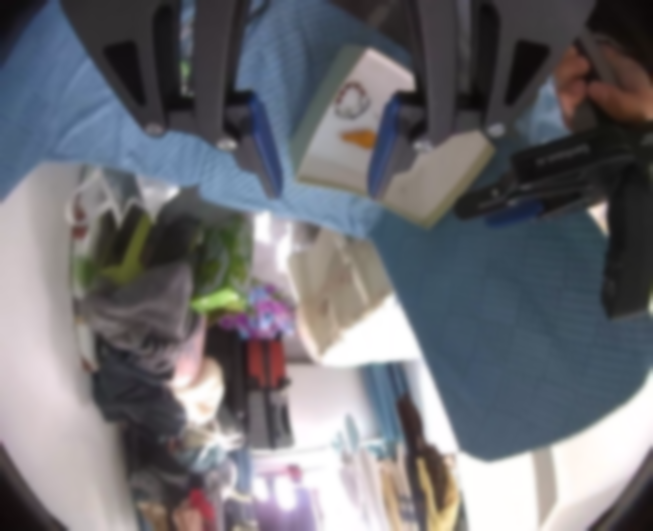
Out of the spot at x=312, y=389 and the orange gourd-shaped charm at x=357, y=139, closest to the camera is the orange gourd-shaped charm at x=357, y=139.
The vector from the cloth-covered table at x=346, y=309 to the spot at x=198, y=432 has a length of 103.0 cm.
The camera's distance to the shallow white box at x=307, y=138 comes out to 26.5 cm.
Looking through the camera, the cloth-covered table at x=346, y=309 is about 65.4 cm away.
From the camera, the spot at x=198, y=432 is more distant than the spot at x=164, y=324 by 33.7 cm.
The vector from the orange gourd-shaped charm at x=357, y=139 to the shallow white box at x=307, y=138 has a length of 12.6 cm.
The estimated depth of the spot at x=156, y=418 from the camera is 60.7 cm.
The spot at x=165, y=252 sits 74.6 cm from the camera.
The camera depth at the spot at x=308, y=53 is 24.7 cm.
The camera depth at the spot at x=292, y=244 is 112.6 cm.
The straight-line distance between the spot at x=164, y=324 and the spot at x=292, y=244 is 67.9 cm.
